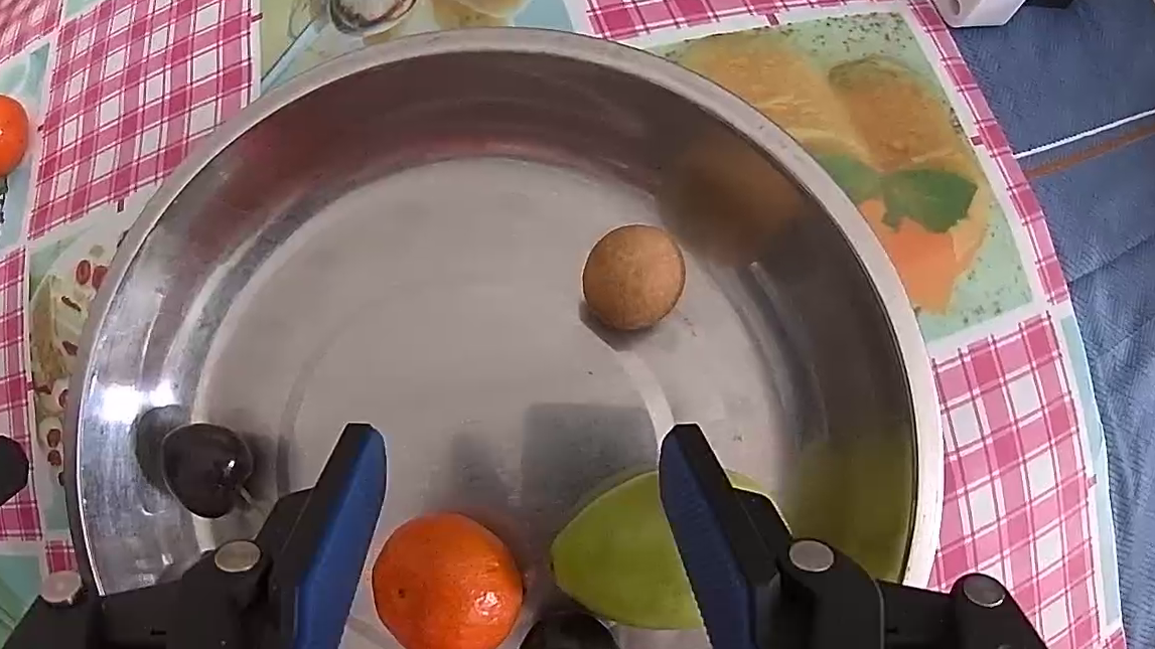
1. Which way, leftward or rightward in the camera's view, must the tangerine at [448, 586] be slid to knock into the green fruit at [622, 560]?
rightward
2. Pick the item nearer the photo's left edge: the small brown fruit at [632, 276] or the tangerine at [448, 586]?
the tangerine
